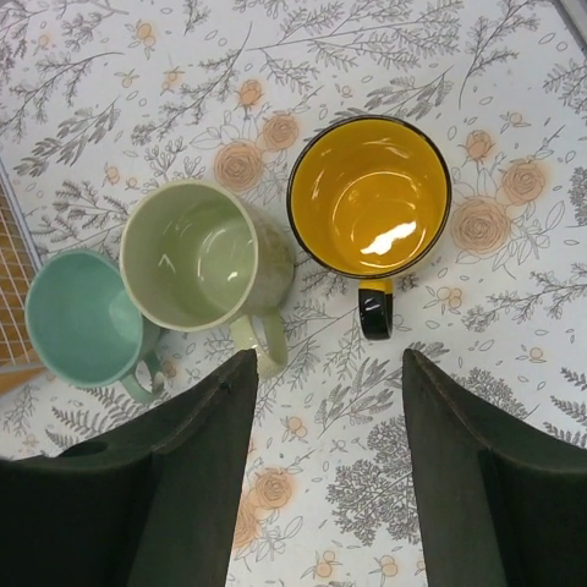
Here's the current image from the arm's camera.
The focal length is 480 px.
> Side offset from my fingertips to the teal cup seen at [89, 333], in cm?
left: 18.1
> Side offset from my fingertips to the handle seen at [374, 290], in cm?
right: 2.4
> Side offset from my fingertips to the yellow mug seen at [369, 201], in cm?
right: 2.5
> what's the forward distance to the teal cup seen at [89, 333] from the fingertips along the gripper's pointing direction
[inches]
5.1
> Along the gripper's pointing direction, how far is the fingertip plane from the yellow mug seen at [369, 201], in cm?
17.7
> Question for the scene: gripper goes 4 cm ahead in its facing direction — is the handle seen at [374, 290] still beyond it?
Yep.
